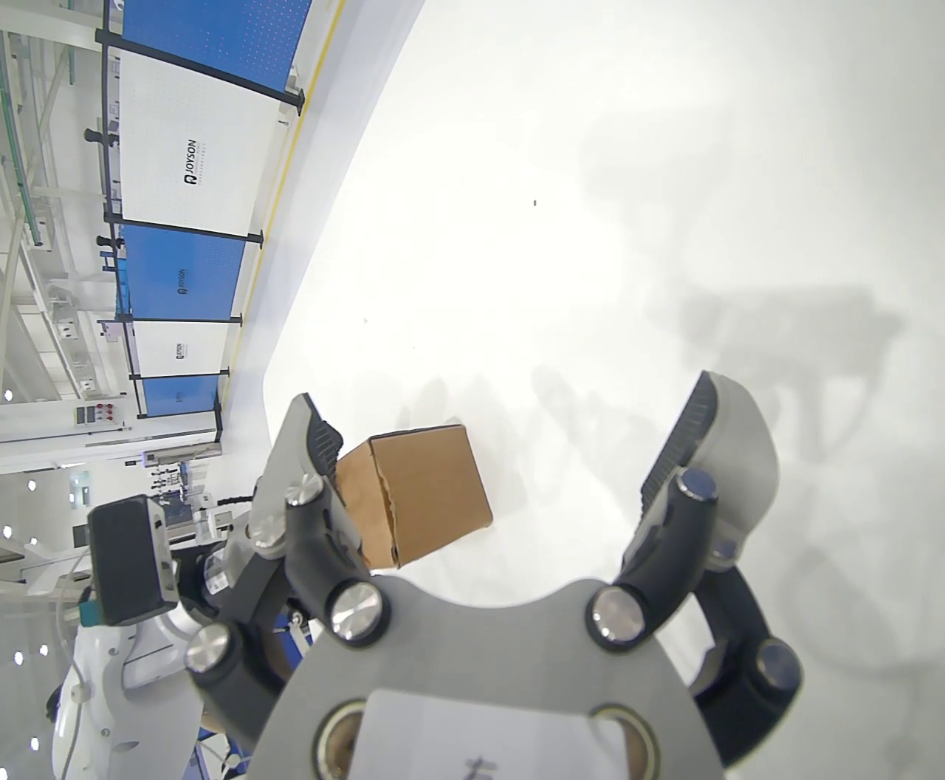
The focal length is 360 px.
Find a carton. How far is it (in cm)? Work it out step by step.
Location: (416, 494)
Edge pixels: (393, 432), (431, 552)
Size in pixels = √((431 − 393)² + (552 − 432)²) = 126 px
Real size ≈ 8.3 cm
Depth = focal length × real size ÷ size in pixels = 360 × 8.3 ÷ 126 = 23.7 cm
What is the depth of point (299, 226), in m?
2.75
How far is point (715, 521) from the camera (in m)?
0.07
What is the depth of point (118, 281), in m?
3.14
